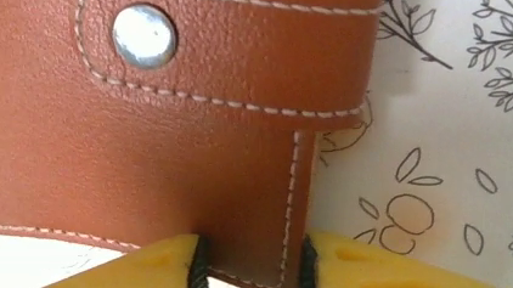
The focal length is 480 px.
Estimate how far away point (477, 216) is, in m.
0.087
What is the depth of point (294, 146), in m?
0.076
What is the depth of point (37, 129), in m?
0.089
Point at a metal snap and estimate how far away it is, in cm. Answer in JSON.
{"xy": [144, 38], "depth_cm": 7.4}
